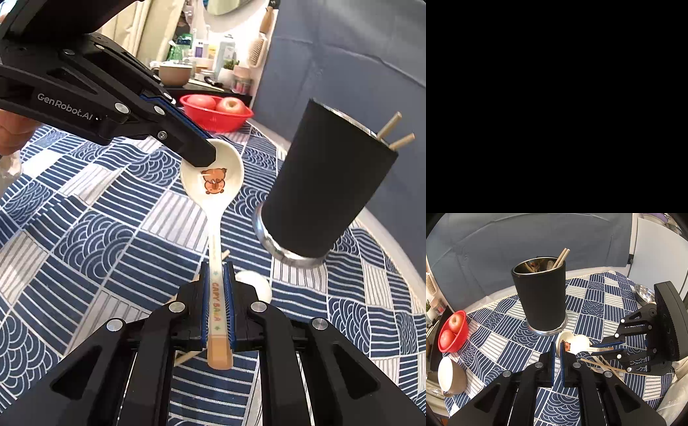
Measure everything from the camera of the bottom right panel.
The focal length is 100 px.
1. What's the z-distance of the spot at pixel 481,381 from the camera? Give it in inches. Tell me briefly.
From the viewpoint of this photo, the spot at pixel 481,381 is 6.6 in away.
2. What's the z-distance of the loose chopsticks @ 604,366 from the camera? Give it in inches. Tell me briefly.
From the viewpoint of this photo, the loose chopsticks @ 604,366 is 7.5 in away.
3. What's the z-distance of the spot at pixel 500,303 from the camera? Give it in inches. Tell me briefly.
From the viewpoint of this photo, the spot at pixel 500,303 is 13.7 in away.
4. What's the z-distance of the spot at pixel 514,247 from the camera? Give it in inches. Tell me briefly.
From the viewpoint of this photo, the spot at pixel 514,247 is 11.8 in away.
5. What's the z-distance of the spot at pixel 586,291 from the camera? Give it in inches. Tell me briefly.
From the viewpoint of this photo, the spot at pixel 586,291 is 14.8 in away.
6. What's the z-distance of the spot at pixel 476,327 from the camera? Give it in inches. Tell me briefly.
From the viewpoint of this photo, the spot at pixel 476,327 is 11.1 in away.
